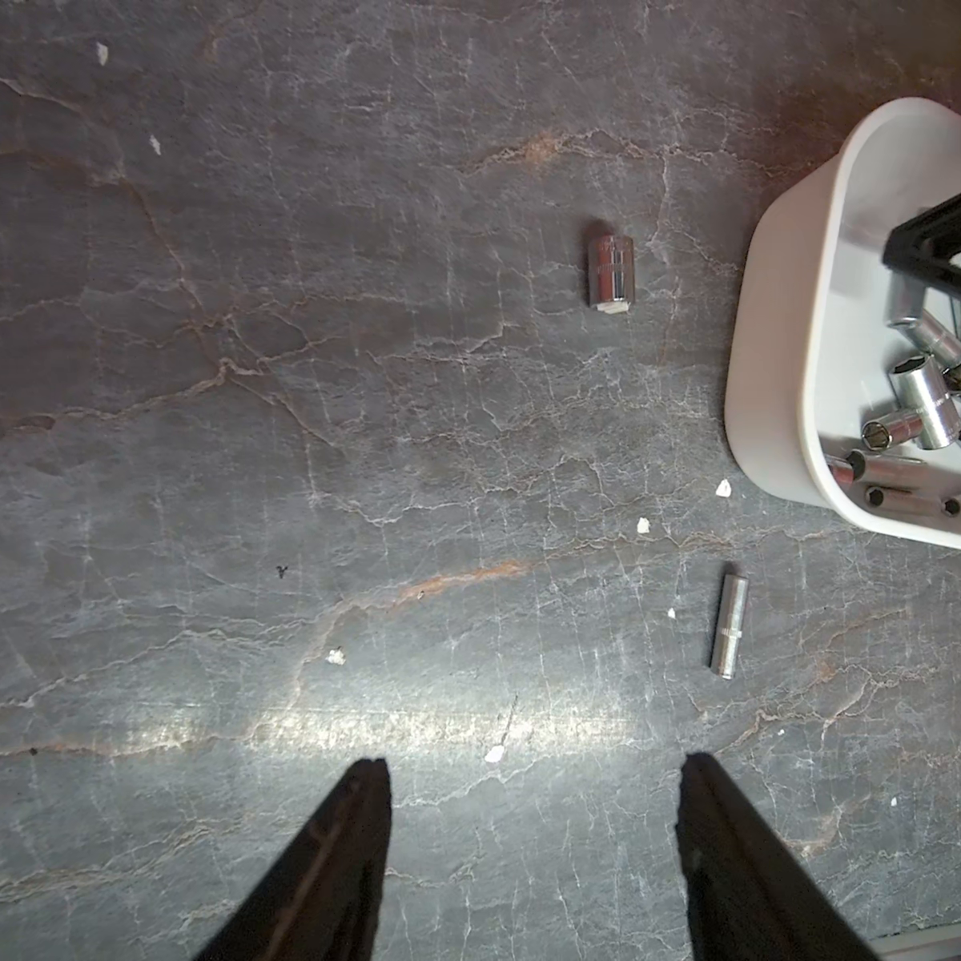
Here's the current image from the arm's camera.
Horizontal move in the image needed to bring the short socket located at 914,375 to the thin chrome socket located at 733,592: left.
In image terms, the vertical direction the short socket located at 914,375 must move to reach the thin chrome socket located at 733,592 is down.
